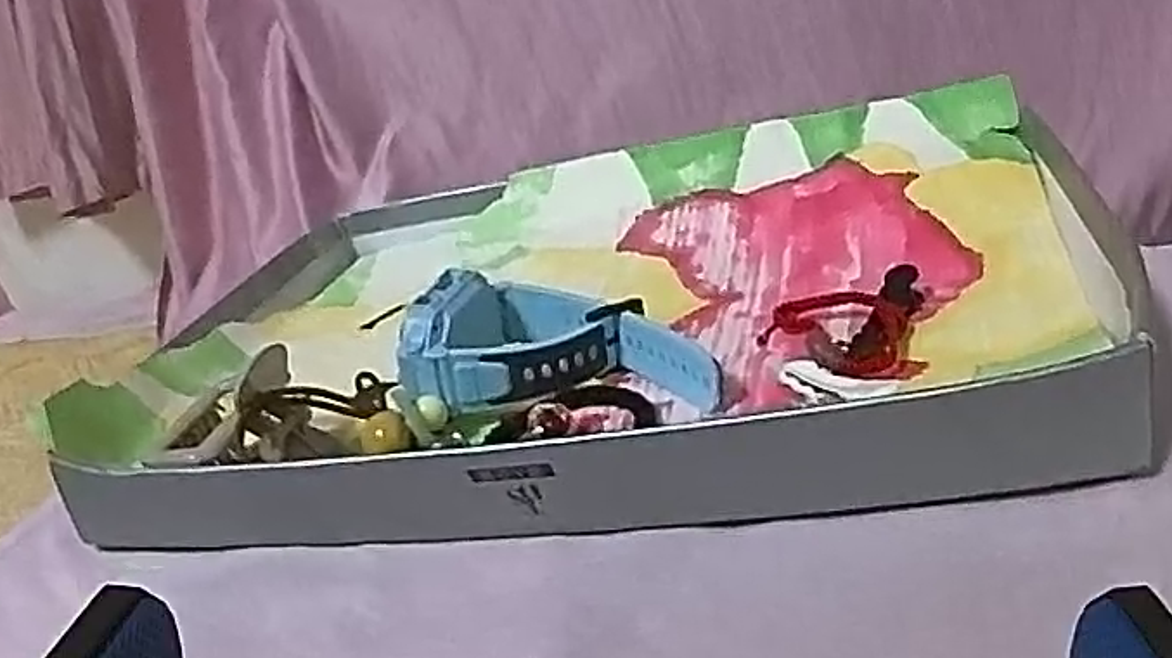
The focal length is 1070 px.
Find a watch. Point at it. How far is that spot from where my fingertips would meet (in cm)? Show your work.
Where the fingertips would meet: at (623, 588), depth ≈ 12.9 cm
Watch: at (478, 340), depth ≈ 35.8 cm
Ahead = object depth - fingertip depth = 35.8 - 12.9 = 22.9 cm
Right of the fingertips ≈ -4.7 cm
Down from the fingertips ≈ -2.1 cm
Total distance = √(ahead² + right² + down²) = √(22.9² + (-4.7)² + (-2.1)²) = 23.5 cm
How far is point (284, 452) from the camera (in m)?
0.327
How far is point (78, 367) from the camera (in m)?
1.503
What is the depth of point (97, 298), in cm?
167.1
